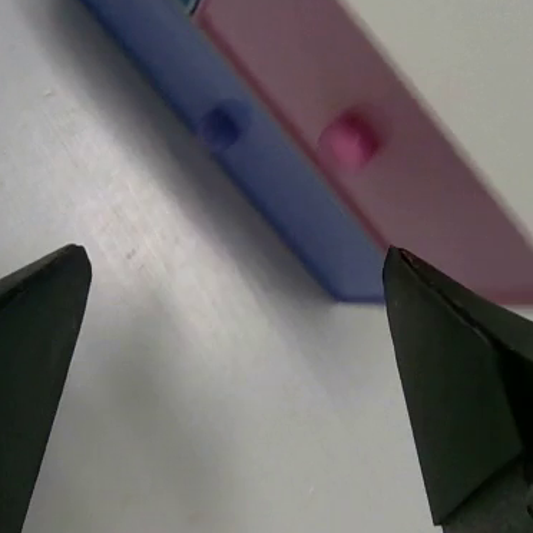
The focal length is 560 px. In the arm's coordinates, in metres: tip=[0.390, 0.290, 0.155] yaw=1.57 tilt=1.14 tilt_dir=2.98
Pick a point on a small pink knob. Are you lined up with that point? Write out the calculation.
Small pink knob: pixel (348, 141)
Spot straight below the gripper: (150, 289)
Offset right in the picture ≈ 0.041 m
Offset up in the picture ≈ 0.042 m
Picture right, in the arm's axes = (cos(yaw), sin(yaw)) = (cos(1.57), sin(1.57)) = (0.001, 1.000)
Picture up, in the arm's axes = (-sin(yaw), cos(yaw)) = (-1.000, 0.001)
Move = offset right * picture right + offset up * picture up = 0.041 * (0.001, 1.000) + 0.042 * (-1.000, 0.001) = (-0.042, 0.041) m
New position = tip + move = (0.390, 0.290) + (-0.042, 0.041) = (0.348, 0.331) m
Distance to move = sqrt((-0.042)^2 + 0.041^2) = 0.059 m
Lined up (within 0.02 m)? 0.059 >= 0.02, so no
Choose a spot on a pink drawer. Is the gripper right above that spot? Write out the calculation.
Pink drawer: pixel (268, 15)
Spot straight below the gripper: (150, 289)
Offset right in the picture ≈ 0.012 m
Offset up in the picture ≈ 0.080 m
Picture right, in the arm's axes = (cos(yaw), sin(yaw)) = (cos(1.57), sin(1.57)) = (0.001, 1.000)
Picture up, in the arm's axes = (-sin(yaw), cos(yaw)) = (-1.000, 0.001)
Move = offset right * picture right + offset up * picture up = 0.012 * (0.001, 1.000) + 0.080 * (-1.000, 0.001) = (-0.080, 0.012) m
New position = tip + move = (0.390, 0.290) + (-0.080, 0.012) = (0.310, 0.302) m
Distance to move = sqrt((-0.080)^2 + 0.012^2) = 0.081 m
Lined up (within 0.02 m)? 0.081 >= 0.02, so no
